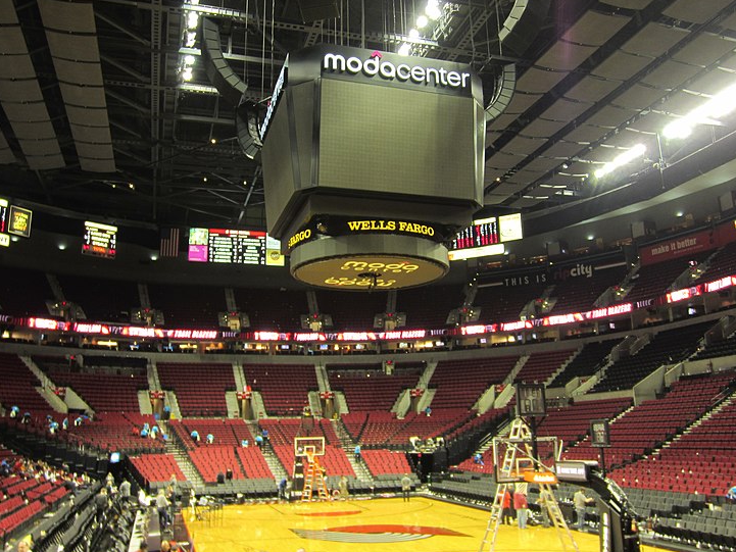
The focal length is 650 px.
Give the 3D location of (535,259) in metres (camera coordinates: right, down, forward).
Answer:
(11.05, -1.09, 42.91)

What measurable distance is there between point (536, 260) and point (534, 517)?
944 inches

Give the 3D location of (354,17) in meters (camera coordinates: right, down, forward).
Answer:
(-0.39, -7.50, 18.62)

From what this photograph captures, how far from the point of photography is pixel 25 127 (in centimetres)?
2178

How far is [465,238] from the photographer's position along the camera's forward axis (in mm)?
31561

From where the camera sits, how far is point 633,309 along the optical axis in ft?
115

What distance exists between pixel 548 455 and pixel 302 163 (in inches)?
915

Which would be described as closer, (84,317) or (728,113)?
(728,113)

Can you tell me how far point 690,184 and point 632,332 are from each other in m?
9.09

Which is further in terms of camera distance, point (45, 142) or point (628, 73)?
point (45, 142)

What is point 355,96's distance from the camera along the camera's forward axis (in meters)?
10.6

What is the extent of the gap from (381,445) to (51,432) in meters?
16.6

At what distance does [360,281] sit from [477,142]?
3.63m

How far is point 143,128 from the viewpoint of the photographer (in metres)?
26.6

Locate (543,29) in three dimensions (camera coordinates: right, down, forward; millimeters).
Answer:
(4888, -6884, 17990)

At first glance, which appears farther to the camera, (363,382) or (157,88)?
(363,382)

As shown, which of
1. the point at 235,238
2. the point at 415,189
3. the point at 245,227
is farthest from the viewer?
the point at 245,227

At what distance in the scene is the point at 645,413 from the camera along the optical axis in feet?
94.3

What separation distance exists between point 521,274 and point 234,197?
65.8 feet

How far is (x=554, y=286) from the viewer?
140 feet

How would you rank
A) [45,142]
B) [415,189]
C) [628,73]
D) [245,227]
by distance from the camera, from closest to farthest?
[415,189]
[628,73]
[45,142]
[245,227]

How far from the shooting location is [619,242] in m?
39.8

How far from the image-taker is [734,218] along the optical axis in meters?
33.2
